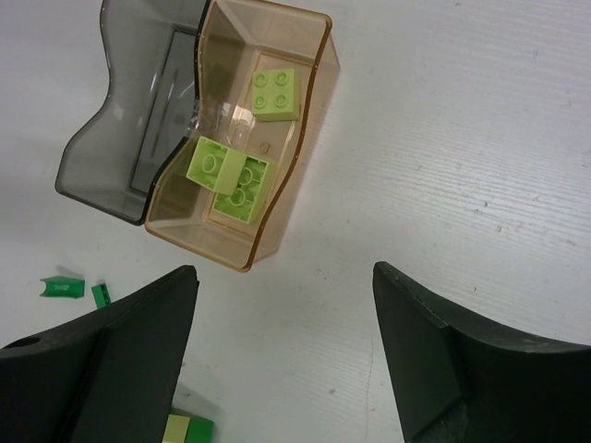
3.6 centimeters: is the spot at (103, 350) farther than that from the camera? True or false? true
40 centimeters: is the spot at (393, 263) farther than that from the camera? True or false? false
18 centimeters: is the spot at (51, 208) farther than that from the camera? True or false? true
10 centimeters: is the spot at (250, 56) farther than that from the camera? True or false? true
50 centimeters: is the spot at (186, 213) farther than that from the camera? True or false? false
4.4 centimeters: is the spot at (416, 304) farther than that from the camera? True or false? true
